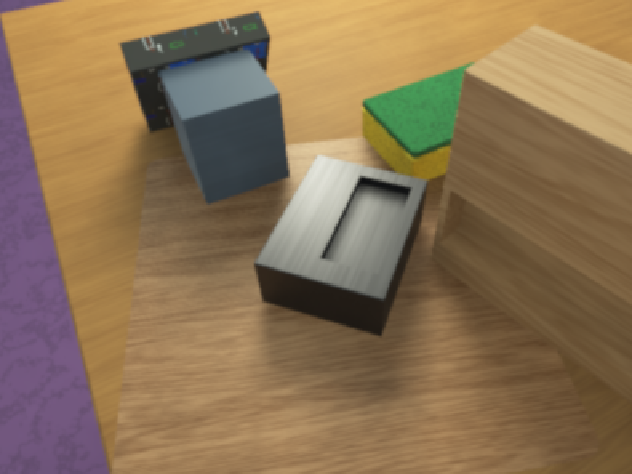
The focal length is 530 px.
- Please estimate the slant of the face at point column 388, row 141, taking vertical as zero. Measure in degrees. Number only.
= 1
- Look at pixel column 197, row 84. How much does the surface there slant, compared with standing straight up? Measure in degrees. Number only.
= 90
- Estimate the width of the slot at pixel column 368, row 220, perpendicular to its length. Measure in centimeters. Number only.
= 3.5
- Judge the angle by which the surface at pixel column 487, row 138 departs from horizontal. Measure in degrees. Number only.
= 90
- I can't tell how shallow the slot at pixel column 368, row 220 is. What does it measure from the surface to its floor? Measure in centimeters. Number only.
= 0.7
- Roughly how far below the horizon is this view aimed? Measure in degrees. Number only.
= 50
